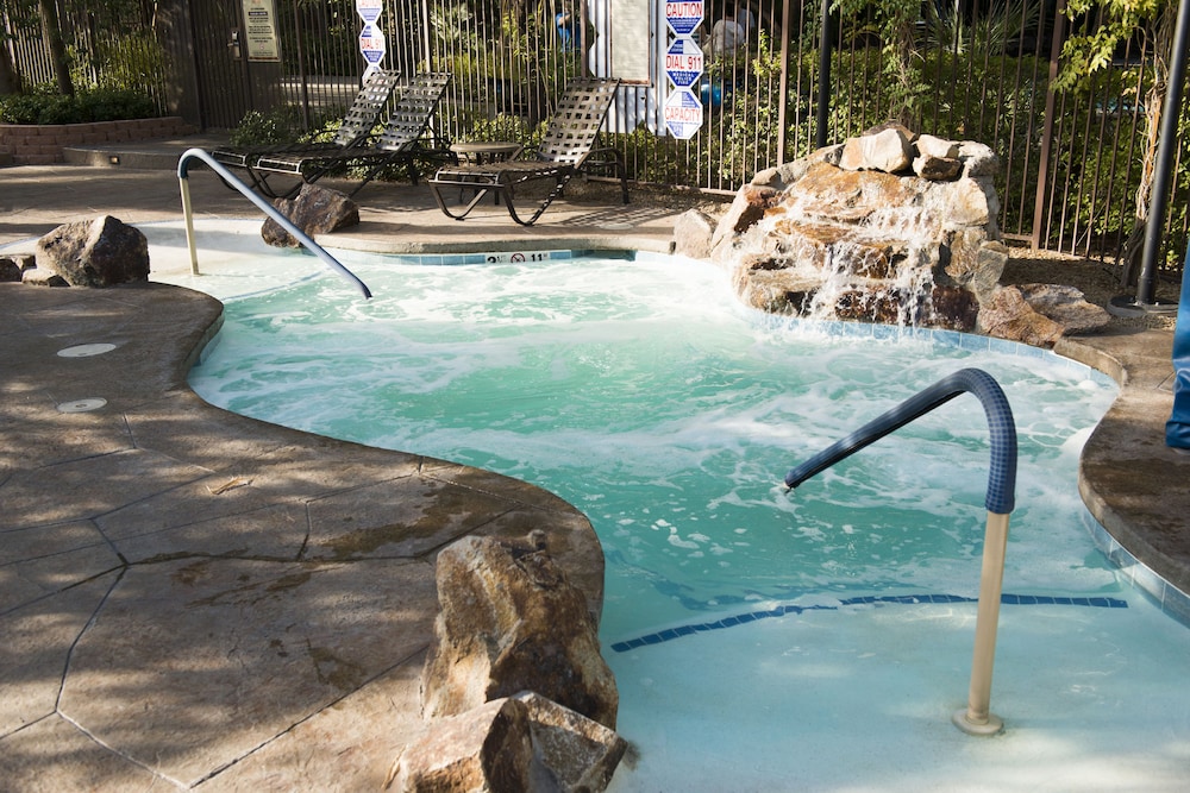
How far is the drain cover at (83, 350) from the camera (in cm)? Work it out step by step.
Endpoints: (57, 353), (116, 347)
Physical span ≈ 31.3 cm
Apparent span = √((116 − 57)² + (353 − 347)²) = 59 px
Focal length ≈ 1060 px
Distance from the camera = focal length × physical span ÷ apparent span = 1060 × 31.3 ÷ 59 = 562.3 cm
